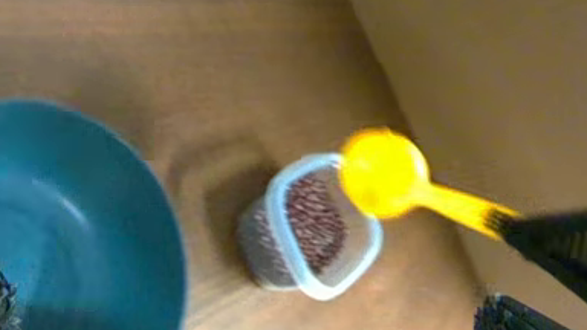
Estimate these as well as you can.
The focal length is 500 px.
<question>The container @ x=364, y=260: how far in front of the fingers, along the direction the hand points, in millimeters? Digits only.</question>
<answer>323</answer>
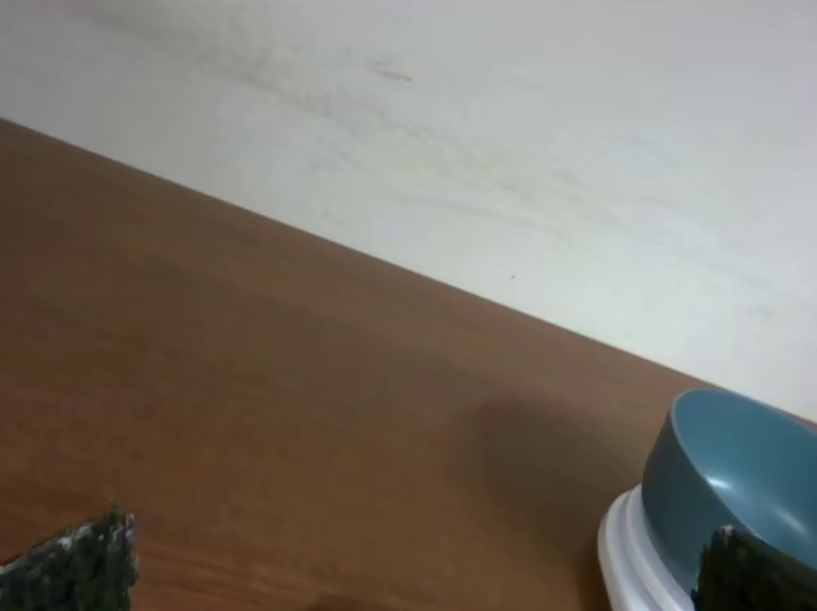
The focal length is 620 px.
<question>The bowl @ x=804, y=495: how far in front of the fingers, along the direction the hand points, in millimeters? Digits only.</question>
<answer>238</answer>
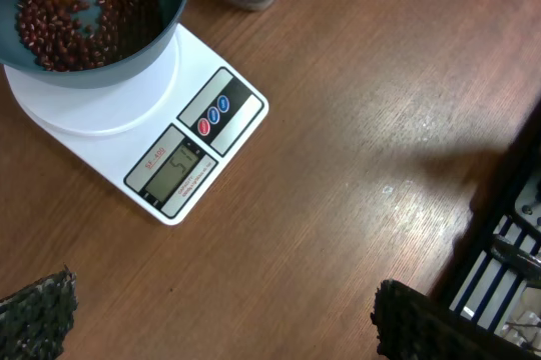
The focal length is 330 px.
<question>The scale @ x=180, y=164: how far in front of the fingers, along the direction the hand points, in millimeters? Digits only.</question>
<answer>198</answer>
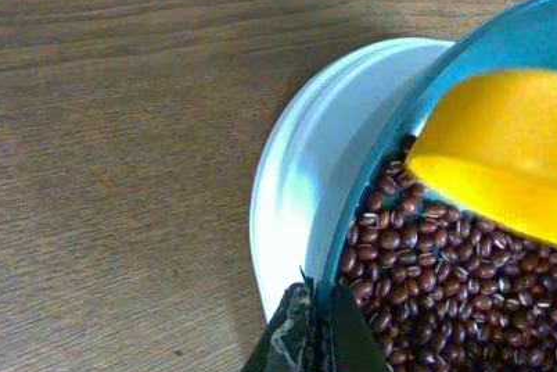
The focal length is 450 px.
<question>The beans @ x=466, y=288: how far in front of the fingers, along the direction the hand points, in millimeters? Digits only.</question>
<answer>57</answer>
